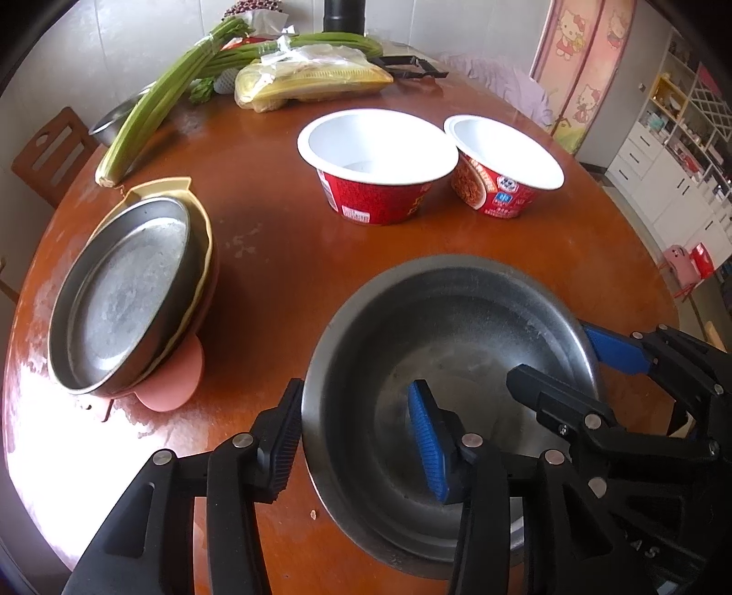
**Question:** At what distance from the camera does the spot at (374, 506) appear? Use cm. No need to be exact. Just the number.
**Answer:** 10

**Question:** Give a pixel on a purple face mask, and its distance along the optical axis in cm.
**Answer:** Purple face mask not visible

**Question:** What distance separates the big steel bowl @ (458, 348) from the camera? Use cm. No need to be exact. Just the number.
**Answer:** 15

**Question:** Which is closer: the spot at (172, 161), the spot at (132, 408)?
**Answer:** spot at (132, 408)

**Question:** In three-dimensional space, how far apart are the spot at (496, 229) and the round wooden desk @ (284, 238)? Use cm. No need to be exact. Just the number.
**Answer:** 16

